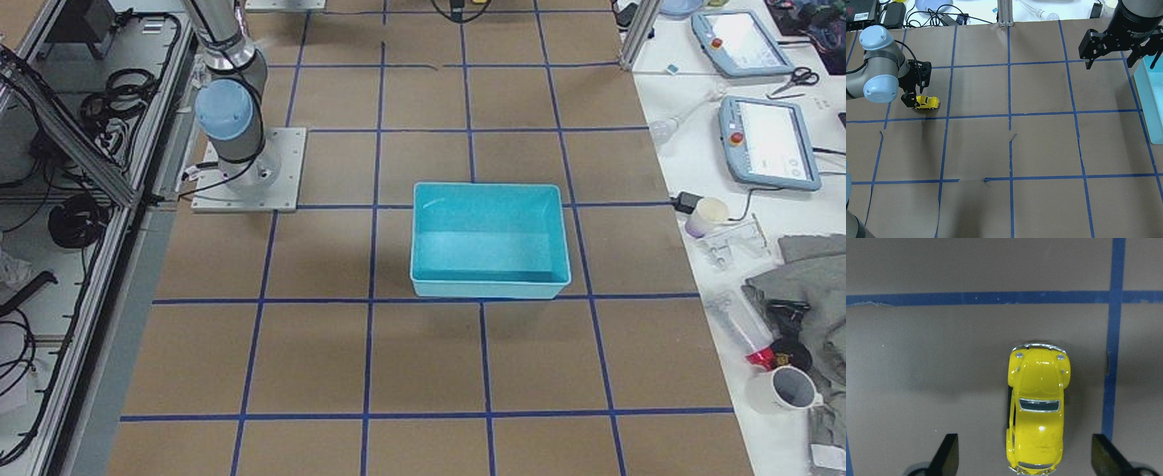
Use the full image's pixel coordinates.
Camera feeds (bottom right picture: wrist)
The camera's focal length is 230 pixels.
How far does the point at column 1072, row 392 sit from the yellow beetle car seen at column 1039, row 411 in cm? No need to be exact. Return JSON. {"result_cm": 5}
What distance separates the yellow beetle car seen at column 1039, row 411 from the camera in cm? No need to be exact. Return JSON. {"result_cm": 17}
The point at column 1063, row 261 — depth in cm? No need to be exact. Return JSON. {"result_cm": 18}
what depth is the point at column 1038, row 393 at
(in cm) No need to be exact. Return JSON. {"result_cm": 17}
